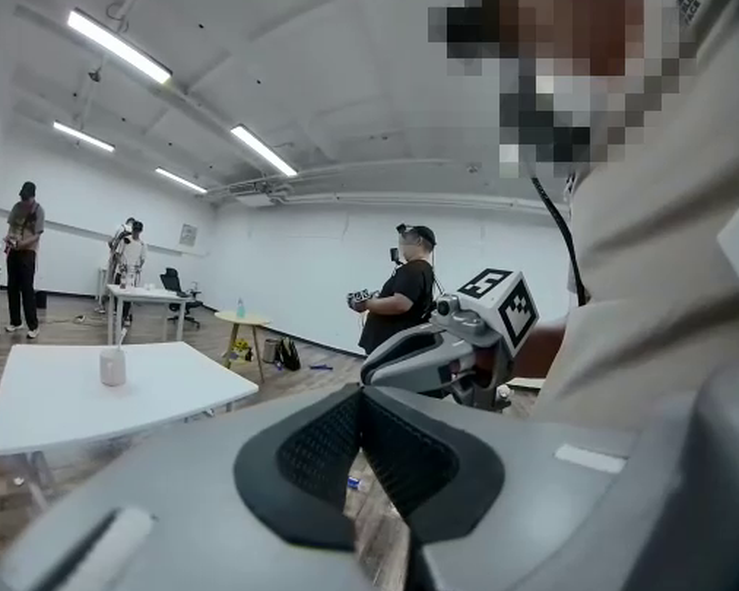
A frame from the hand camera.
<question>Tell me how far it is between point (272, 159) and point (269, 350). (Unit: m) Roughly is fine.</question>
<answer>Straight line: 2.75 m.</answer>
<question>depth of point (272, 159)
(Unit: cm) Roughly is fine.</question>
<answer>264 cm.</answer>
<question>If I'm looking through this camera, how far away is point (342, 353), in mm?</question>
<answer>4006 mm.</answer>
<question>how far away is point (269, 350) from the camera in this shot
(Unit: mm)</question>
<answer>It's roughly 2886 mm from the lens.</answer>
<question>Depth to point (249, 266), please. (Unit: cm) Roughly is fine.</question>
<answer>The camera is 483 cm from point (249, 266).</answer>
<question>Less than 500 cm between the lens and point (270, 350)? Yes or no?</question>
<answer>yes</answer>
